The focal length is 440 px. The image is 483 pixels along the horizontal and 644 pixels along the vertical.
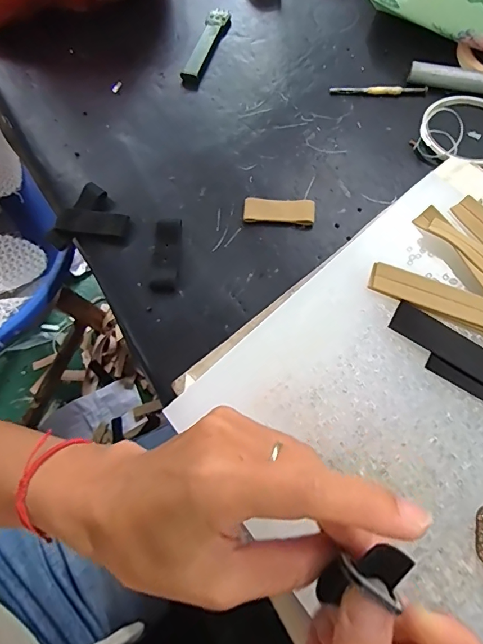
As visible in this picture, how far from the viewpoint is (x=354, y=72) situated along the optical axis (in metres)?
0.402

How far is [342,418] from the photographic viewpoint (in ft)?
0.917

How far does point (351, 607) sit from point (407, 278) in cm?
18.2

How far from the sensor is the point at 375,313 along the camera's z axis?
29.2 cm

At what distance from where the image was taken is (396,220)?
30.6 cm

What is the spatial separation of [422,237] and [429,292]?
0.043 m

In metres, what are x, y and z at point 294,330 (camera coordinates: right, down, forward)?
(0.036, 0.002, 0.293)

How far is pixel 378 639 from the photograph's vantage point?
0.614 feet

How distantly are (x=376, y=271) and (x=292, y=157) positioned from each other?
0.499 feet

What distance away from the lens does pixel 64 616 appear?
1.274 feet

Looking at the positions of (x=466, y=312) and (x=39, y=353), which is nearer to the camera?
(x=466, y=312)

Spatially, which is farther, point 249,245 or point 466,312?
point 249,245

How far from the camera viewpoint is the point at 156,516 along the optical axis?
0.192 metres

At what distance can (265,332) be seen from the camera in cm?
29.3

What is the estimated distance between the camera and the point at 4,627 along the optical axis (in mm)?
374

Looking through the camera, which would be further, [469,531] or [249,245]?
[249,245]

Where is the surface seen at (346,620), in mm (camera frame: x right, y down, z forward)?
(41, 107, 191)

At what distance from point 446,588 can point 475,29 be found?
0.434m

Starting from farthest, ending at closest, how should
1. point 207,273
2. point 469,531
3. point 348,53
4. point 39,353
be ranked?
point 39,353 → point 348,53 → point 207,273 → point 469,531

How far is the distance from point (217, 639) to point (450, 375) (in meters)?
0.346

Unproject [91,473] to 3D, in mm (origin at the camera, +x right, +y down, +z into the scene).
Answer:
(-71, 68, 237)

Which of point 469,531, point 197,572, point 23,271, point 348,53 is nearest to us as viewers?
point 197,572

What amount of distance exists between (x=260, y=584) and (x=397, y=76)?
431 mm
